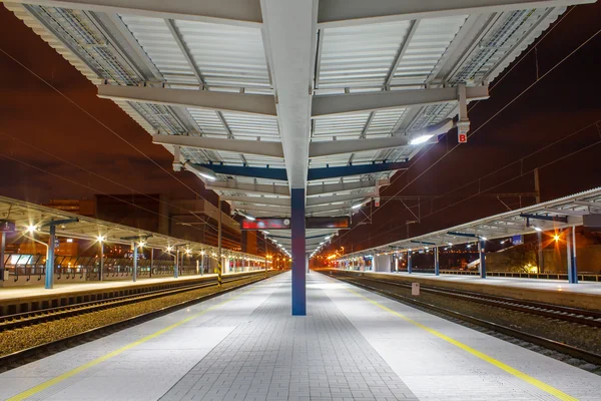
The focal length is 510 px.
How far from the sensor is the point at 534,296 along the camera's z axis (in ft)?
82.2

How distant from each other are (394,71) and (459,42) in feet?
4.18

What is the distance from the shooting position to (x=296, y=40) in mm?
5223

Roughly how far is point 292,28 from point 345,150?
287 inches

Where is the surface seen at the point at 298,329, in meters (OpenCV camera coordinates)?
(-0.04, 3.00, 11.84)

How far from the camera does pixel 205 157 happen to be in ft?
47.9

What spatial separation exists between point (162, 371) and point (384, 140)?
7.56 metres

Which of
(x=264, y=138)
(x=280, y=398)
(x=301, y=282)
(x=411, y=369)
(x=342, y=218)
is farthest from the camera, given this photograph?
(x=342, y=218)

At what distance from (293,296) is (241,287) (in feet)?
70.6

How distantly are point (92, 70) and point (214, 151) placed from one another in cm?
587

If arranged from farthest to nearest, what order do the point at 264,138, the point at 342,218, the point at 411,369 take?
the point at 342,218 > the point at 264,138 > the point at 411,369

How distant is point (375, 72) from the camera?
27.7 feet

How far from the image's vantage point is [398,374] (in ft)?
22.5

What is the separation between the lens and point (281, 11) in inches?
179

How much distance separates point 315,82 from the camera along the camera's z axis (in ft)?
28.0

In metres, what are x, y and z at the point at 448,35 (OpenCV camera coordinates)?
(2.10, -2.34, 7.23)

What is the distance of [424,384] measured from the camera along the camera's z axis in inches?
247

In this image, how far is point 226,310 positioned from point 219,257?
15.5 meters

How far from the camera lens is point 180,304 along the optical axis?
65.4 ft

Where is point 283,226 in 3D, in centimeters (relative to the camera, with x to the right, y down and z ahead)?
(-57, 88, 1741)

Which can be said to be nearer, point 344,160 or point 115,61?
point 115,61

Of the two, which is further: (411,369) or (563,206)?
(563,206)

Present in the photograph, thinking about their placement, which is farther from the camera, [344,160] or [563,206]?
[563,206]
